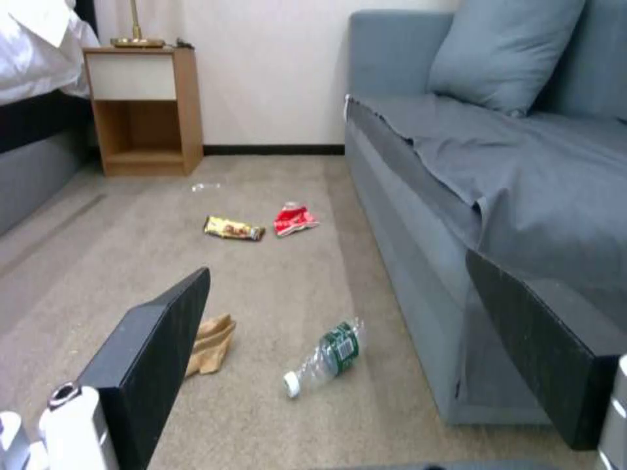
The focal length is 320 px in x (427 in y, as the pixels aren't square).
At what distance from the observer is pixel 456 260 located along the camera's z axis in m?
0.453

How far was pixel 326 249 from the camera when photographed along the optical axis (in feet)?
3.335

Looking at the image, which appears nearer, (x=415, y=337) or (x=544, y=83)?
(x=415, y=337)

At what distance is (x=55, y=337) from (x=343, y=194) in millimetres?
1030

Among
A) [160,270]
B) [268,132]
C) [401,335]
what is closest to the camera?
[401,335]

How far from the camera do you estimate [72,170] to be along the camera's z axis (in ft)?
4.885

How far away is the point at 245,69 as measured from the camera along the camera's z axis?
174.1 cm

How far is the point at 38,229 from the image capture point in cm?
109.6

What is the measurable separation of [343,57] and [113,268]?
136.0cm

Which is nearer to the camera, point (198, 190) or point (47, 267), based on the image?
point (47, 267)

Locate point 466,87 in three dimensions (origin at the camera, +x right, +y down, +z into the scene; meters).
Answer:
(0.578, -0.403, 1.204)

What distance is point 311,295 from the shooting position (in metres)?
0.830

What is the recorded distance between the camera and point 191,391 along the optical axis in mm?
590

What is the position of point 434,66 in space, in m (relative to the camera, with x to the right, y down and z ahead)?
(0.570, -0.581, 1.510)

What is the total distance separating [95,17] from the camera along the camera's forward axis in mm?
1620

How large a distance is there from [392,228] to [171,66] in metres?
1.160

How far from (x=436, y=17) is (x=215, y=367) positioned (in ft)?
5.064
